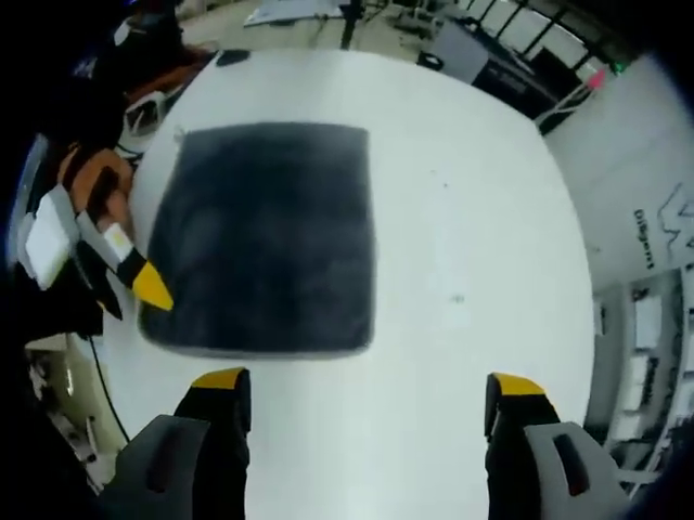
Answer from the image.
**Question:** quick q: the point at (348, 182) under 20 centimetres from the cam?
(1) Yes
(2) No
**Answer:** (2) No

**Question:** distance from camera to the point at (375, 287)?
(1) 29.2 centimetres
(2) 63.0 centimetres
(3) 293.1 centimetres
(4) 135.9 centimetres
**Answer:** (1) 29.2 centimetres

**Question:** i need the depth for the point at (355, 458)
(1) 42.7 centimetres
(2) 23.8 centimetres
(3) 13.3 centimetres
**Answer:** (2) 23.8 centimetres

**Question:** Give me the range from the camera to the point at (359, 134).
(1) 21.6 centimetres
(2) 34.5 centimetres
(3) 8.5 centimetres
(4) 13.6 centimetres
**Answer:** (2) 34.5 centimetres

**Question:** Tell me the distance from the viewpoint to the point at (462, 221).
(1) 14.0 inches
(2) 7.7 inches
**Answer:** (1) 14.0 inches

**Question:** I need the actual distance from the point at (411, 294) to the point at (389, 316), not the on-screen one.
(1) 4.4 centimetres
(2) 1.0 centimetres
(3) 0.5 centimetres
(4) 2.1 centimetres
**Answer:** (1) 4.4 centimetres

